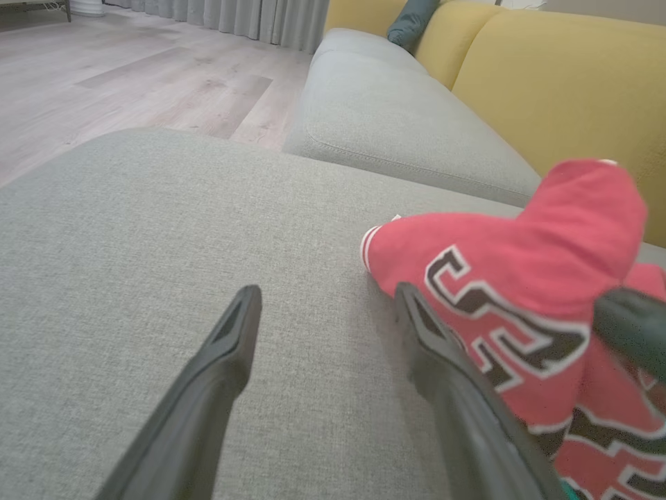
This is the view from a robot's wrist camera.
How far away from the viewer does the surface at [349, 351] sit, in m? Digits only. 0.212
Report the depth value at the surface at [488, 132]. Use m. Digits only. 0.888
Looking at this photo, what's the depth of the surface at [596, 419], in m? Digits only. 0.103
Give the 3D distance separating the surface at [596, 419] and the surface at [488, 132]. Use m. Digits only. 0.920
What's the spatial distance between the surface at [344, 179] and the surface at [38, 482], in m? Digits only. 0.361
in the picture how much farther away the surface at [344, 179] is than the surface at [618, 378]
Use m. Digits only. 0.313
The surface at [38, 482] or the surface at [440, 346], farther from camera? surface at [38, 482]
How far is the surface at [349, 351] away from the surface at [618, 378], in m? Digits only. 0.140
